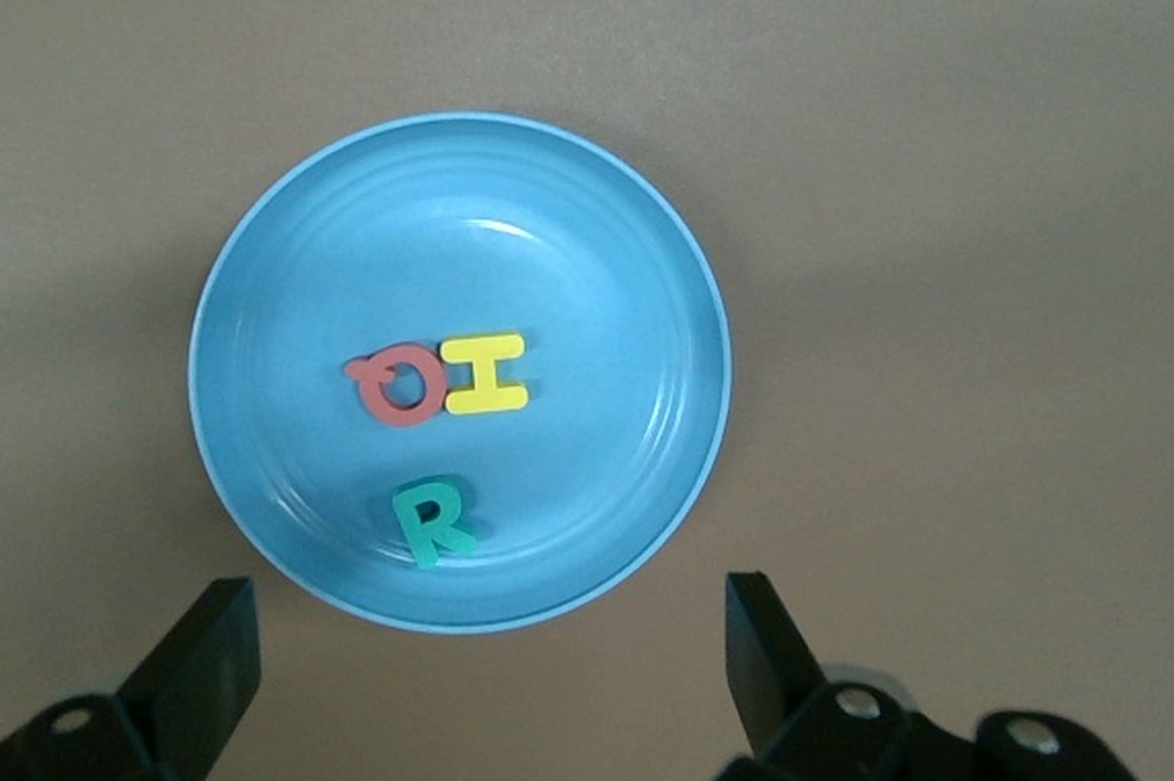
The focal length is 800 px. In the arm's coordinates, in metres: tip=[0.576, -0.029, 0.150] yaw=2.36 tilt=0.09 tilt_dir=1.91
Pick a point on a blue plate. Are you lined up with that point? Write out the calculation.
Blue plate: pixel (438, 229)
Where the gripper would land: (481, 394)
Error right in the image ~ -0.014 m
Error up in the image ~ 0.062 m
Image right, in the arm's axes = (cos(yaw), sin(yaw)) = (cos(2.36), sin(2.36)) = (-0.710, 0.704)
Image up, in the arm's axes = (-sin(yaw), cos(yaw)) = (-0.704, -0.710)
Move = error right * image right + error up * image up = -0.014 * (-0.710, 0.704) + 0.062 * (-0.704, -0.710) = (-0.034, -0.054) m
Goal = tip + move = (0.576, -0.029) + (-0.034, -0.054) = (0.542, -0.083) m
Distance to move = sqrt((-0.034)**2 + (-0.054)**2) = 0.064 m
Lined up (within 0.02 m)? 0.064 >= 0.02, so no
